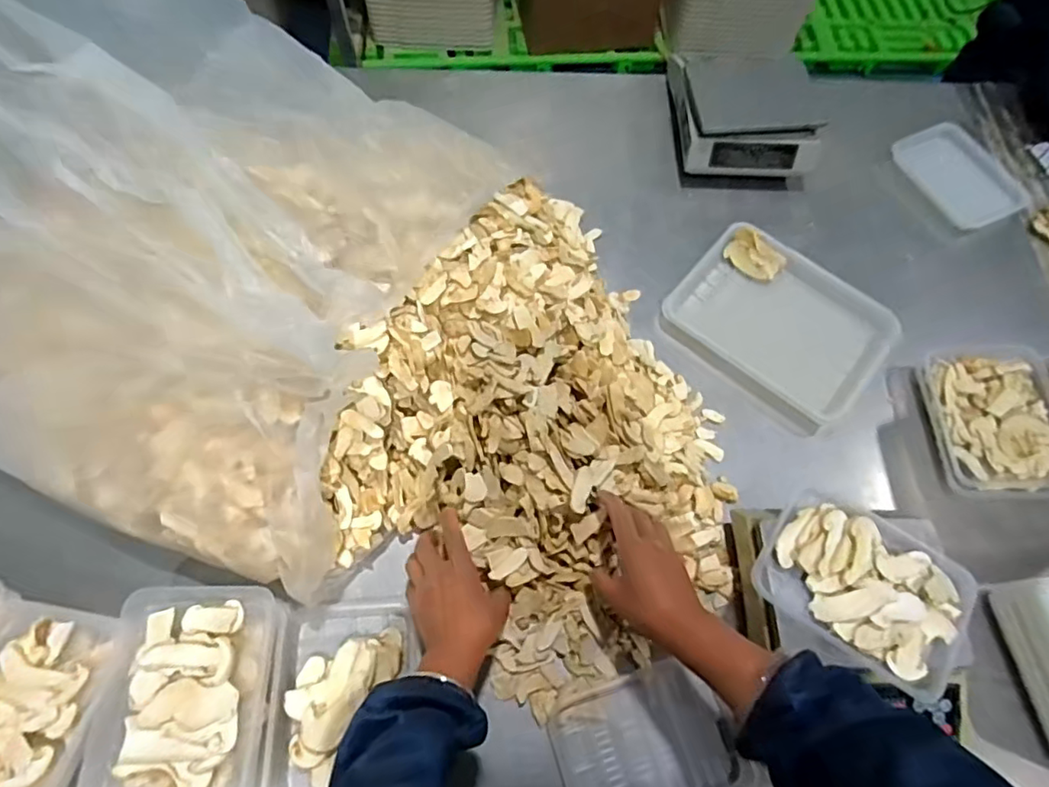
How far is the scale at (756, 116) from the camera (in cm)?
89.7
